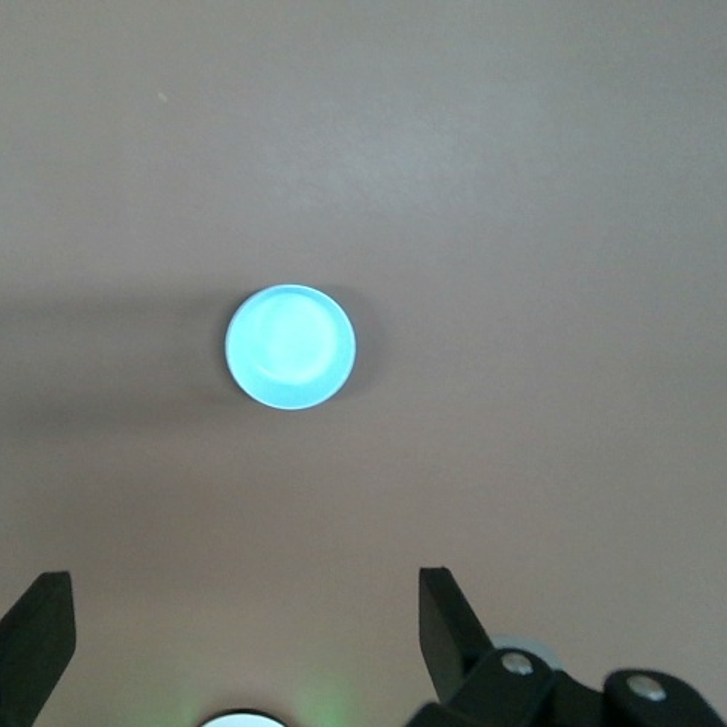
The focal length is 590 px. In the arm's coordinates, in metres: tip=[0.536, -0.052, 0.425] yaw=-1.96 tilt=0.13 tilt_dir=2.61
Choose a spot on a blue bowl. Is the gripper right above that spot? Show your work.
Blue bowl: at (290, 344)
Going straight down, the gripper lands at: (278, 322)
Error right in the picture ≈ 0.012 m
Error up in the picture ≈ -0.023 m
Picture right, in the arm's axes = (cos(yaw), sin(yaw)) = (cos(-1.96), sin(-1.96)) = (-0.379, -0.925)
Picture up, in the arm's axes = (-sin(yaw), cos(yaw)) = (0.925, -0.379)
Move = error right × picture right + error up × picture up = 0.012 × (-0.379, -0.925) + (-0.023) × (0.925, -0.379) = (-0.026, -0.002) m
Target = tip + move = (0.536, -0.052) + (-0.026, -0.002) = (0.510, -0.054) m
Length of the move = √((-0.026)² + (-0.002)²) = 0.026 m
Lined up (within 0.02 m)? 0.026 ≥ 0.02, so no
